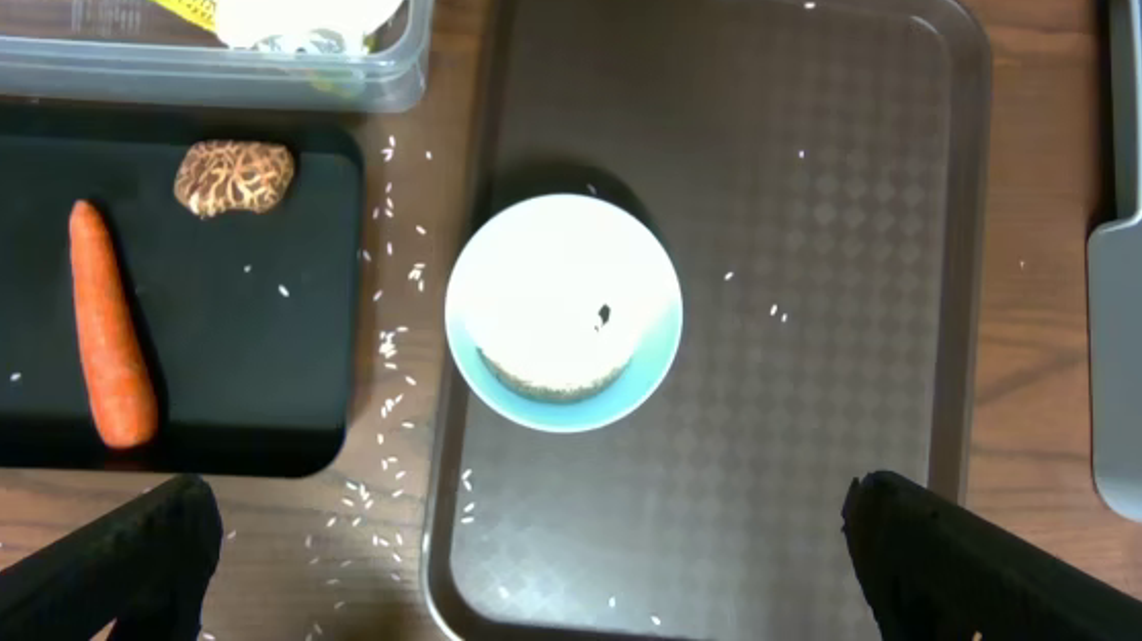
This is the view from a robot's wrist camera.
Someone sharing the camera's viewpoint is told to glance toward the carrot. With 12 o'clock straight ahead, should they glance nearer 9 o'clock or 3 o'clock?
9 o'clock
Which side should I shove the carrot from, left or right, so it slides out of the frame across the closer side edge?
right
